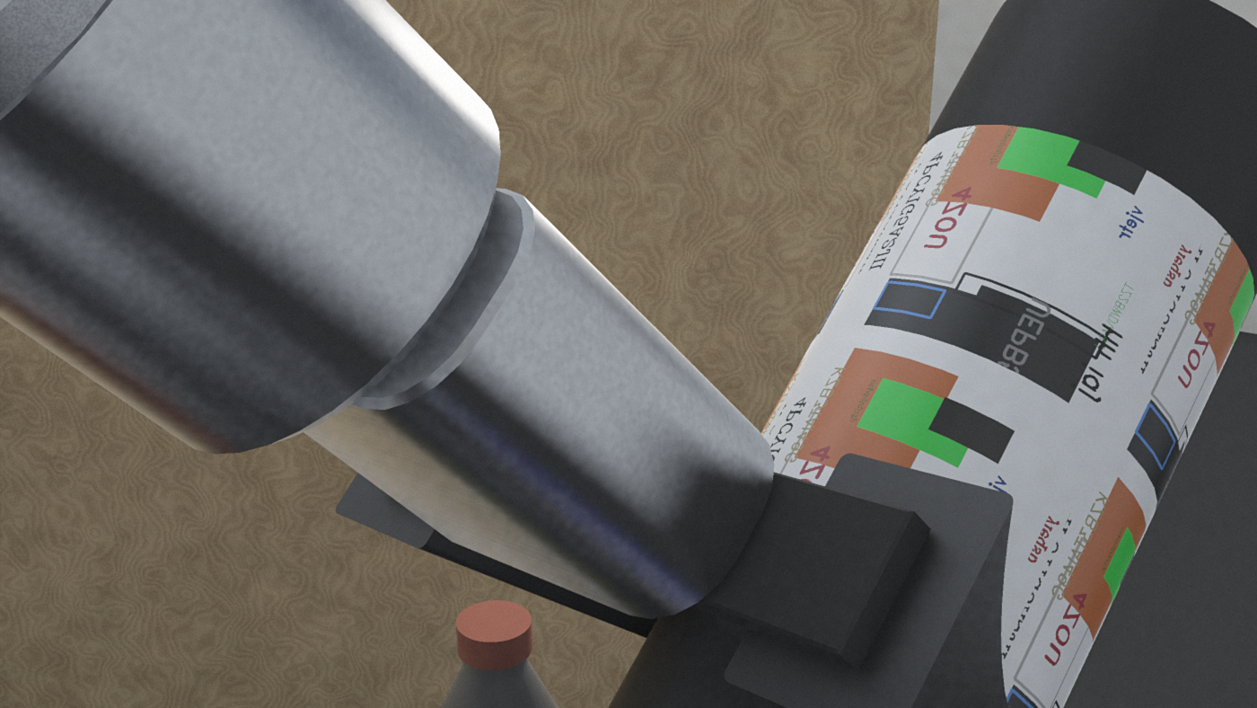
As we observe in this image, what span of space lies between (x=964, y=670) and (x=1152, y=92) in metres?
0.132

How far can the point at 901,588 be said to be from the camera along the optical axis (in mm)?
212

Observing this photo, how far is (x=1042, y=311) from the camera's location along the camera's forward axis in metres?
0.286

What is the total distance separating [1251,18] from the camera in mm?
3513

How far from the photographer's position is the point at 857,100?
3.005ft

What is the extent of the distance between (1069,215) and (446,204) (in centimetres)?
14.9

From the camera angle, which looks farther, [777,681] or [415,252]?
[777,681]

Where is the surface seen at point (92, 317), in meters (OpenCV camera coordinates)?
(-0.061, -0.004, 0.176)

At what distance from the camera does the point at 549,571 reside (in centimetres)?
23.3

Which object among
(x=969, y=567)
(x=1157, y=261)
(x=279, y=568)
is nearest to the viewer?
(x=969, y=567)

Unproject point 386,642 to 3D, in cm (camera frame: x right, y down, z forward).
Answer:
(-16.4, 19.6, 105.2)

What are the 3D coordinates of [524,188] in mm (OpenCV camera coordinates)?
(-62, -99, 929)

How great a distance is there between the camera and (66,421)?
3.207 feet

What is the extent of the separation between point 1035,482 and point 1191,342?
46mm

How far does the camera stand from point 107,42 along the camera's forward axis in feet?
0.516

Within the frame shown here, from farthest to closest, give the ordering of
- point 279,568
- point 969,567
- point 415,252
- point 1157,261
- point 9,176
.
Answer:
point 279,568 > point 1157,261 > point 969,567 > point 415,252 > point 9,176

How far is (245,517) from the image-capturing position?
100.9cm

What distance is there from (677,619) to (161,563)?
802 millimetres

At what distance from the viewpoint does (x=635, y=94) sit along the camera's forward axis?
0.909 meters

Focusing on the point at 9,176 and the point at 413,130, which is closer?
the point at 9,176

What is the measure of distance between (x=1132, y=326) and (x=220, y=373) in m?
0.177

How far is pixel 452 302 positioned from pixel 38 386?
84.9 centimetres

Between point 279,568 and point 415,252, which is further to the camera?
point 279,568
